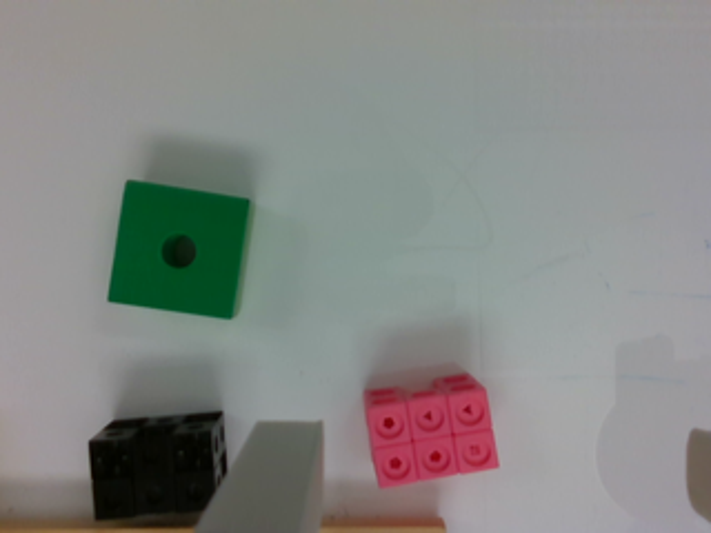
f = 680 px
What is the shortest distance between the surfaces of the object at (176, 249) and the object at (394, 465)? Approximately 9 cm.
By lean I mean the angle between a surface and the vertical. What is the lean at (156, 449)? Approximately 86 deg.
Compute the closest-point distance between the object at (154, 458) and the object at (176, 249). Approximately 5 cm.
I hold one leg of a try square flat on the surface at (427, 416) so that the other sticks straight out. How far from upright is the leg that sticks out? Approximately 2 deg.
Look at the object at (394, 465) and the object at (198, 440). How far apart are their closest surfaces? Approximately 7 cm.
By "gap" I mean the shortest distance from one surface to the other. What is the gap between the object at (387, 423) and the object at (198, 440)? Approximately 7 cm.
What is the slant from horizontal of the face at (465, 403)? Approximately 6 deg.
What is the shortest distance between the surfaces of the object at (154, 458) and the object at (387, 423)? Approximately 9 cm.
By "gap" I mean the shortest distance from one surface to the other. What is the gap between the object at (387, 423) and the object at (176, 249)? Approximately 8 cm.
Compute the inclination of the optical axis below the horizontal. Approximately 88 deg.
